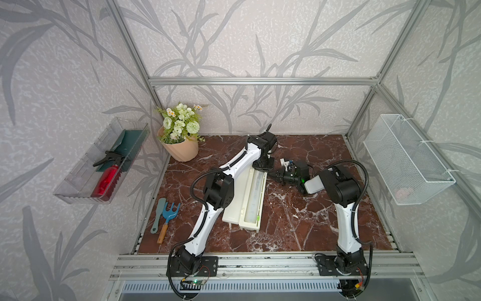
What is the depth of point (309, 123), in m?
1.213
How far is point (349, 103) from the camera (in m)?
1.102
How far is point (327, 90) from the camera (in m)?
1.037
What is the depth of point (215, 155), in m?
1.129
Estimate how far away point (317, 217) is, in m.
0.884
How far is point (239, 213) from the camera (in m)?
0.818
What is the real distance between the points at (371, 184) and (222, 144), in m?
0.913
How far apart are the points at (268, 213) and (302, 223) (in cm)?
16.2
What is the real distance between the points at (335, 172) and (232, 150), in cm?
64.6
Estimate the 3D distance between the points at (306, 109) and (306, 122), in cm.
10.7
